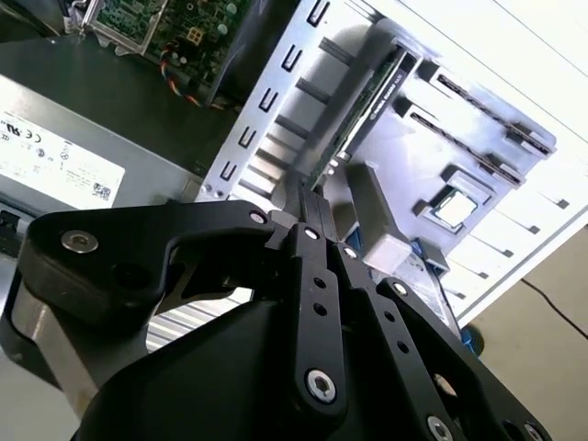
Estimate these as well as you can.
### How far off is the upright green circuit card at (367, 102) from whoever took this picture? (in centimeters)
26.7 cm

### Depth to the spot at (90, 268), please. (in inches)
2.6 in

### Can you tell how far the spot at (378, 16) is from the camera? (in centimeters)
30.5 cm

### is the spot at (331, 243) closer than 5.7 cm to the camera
no

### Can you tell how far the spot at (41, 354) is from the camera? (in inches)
2.9 in

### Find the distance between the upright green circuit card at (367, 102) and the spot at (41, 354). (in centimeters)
24.9 cm

